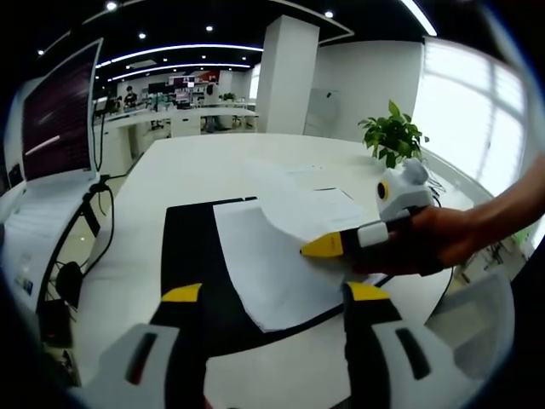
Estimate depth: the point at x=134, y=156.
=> 244.3 centimeters.
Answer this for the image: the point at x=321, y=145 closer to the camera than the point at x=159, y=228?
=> Nope.
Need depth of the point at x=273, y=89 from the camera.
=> 240.8 centimeters.
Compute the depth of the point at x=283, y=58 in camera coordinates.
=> 211.5 centimeters.
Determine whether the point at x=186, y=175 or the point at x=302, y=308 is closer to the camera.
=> The point at x=302, y=308.
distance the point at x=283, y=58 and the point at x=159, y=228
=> 296.7 centimeters.
